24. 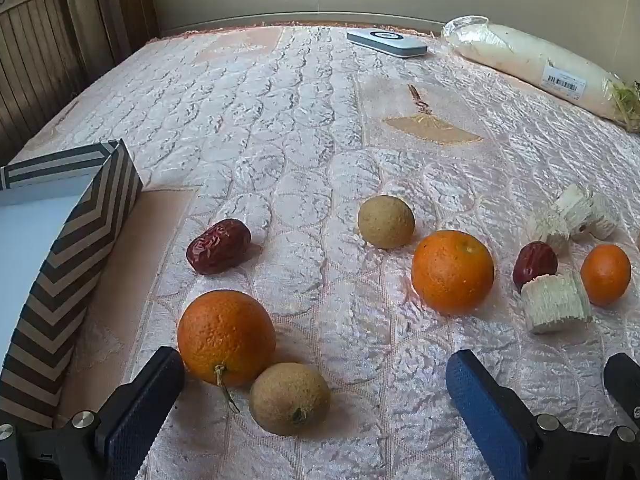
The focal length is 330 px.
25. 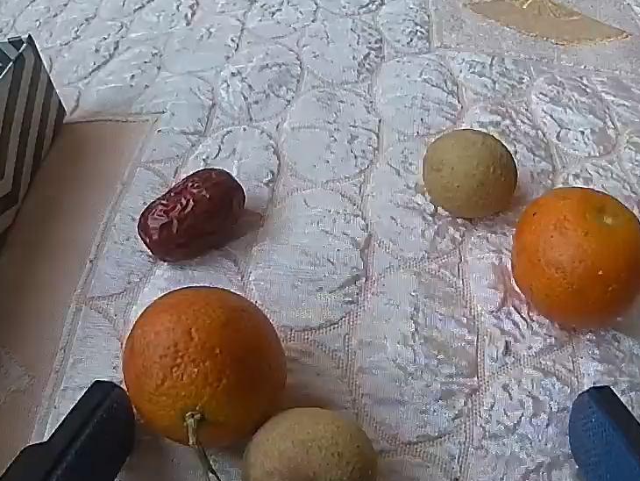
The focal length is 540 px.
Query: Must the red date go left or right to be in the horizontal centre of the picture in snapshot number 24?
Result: right
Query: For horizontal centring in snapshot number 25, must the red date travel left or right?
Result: right
